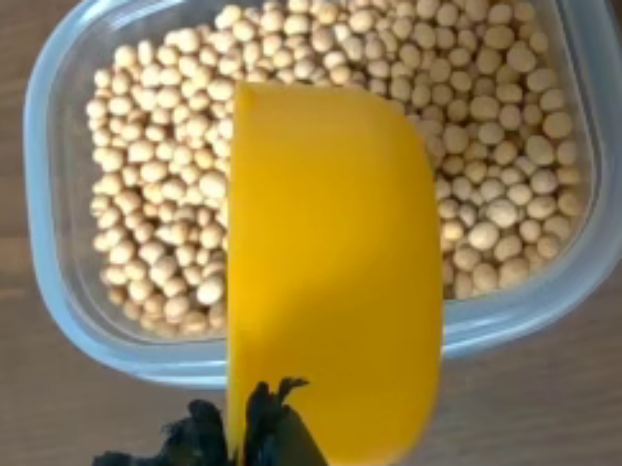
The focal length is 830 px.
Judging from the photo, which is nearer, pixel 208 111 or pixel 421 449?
pixel 208 111

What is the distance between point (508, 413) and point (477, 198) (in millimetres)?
76

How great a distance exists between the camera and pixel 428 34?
23.6cm

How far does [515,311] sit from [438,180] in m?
0.045

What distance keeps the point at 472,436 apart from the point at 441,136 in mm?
96

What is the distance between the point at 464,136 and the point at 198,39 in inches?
3.32

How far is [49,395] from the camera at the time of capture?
1.006 feet

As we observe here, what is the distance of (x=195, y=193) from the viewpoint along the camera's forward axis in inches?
9.50

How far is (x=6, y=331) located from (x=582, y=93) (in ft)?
0.738

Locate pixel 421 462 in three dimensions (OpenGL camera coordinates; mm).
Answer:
(33, -71, -268)

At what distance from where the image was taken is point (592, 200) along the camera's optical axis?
0.657 ft

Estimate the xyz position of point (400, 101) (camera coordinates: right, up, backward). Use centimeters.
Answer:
(2.4, 3.7, -23.2)

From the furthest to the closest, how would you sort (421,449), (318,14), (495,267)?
(421,449)
(318,14)
(495,267)

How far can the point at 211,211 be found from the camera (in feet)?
0.785

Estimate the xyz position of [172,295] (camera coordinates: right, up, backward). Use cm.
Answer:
(-3.9, -1.8, -23.3)

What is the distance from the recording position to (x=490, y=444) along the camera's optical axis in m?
0.264

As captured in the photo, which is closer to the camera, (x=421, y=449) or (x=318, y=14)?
(x=318, y=14)

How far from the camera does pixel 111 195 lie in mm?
246

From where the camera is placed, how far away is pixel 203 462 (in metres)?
0.087

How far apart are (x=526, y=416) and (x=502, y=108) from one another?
0.096 metres

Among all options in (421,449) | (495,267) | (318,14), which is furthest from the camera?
(421,449)

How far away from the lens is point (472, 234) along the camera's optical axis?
0.723 ft

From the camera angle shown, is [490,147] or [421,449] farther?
[421,449]
